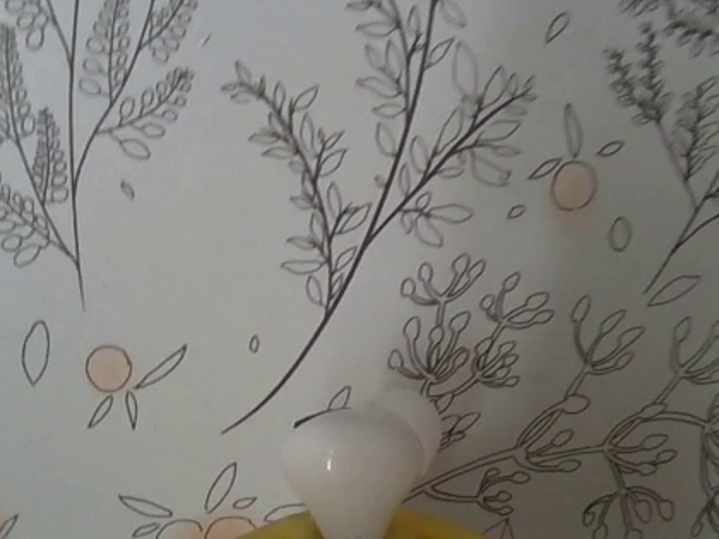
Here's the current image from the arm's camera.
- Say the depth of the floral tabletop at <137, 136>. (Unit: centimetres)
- around 10.8 centimetres
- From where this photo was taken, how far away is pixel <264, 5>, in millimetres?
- around 107 millimetres
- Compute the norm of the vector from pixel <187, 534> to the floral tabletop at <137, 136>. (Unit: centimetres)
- around 7.4 centimetres
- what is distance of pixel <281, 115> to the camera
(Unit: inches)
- around 4.4 inches
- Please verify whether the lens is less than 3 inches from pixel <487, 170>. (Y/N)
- N
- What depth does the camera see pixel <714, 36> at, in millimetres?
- around 122 millimetres
